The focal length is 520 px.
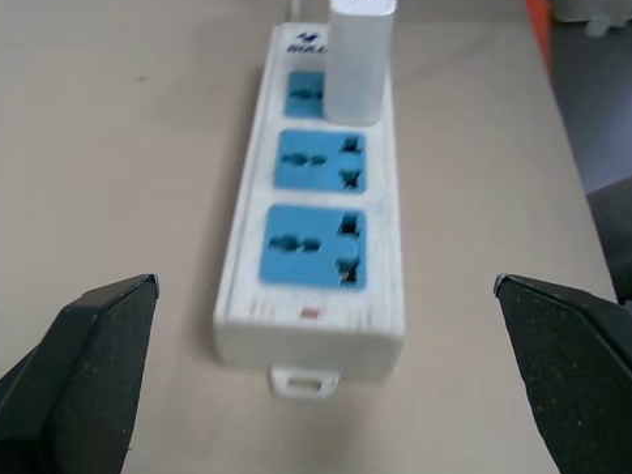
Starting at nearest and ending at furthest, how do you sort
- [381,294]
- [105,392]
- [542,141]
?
1. [105,392]
2. [381,294]
3. [542,141]

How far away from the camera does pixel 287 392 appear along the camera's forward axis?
17.5 cm

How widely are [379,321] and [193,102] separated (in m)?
0.176

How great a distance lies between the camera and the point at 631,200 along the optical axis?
40.7 cm

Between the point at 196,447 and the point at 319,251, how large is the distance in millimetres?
75

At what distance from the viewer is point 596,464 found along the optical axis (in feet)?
0.241

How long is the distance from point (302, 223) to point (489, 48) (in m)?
0.214

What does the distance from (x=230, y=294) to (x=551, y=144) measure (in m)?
0.192

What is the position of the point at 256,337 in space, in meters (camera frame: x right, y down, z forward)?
(-0.019, 0.032, 0.163)

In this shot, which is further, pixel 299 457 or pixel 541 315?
pixel 299 457

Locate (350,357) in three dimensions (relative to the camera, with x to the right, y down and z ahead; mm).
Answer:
(11, 39, 168)

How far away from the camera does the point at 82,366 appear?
0.065 meters

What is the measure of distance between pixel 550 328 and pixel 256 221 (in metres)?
0.111

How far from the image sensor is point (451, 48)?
1.056 feet

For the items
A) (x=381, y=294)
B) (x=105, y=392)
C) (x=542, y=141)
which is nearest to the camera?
(x=105, y=392)

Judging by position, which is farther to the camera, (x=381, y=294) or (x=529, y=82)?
(x=529, y=82)

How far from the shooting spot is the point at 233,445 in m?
0.162

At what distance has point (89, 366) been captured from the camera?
66mm

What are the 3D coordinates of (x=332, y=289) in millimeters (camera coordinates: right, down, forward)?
(5, 17, 163)

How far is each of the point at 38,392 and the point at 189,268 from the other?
146mm

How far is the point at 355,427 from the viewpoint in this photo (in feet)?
0.558

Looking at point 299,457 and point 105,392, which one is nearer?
point 105,392

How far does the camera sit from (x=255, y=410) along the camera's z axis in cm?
17.0
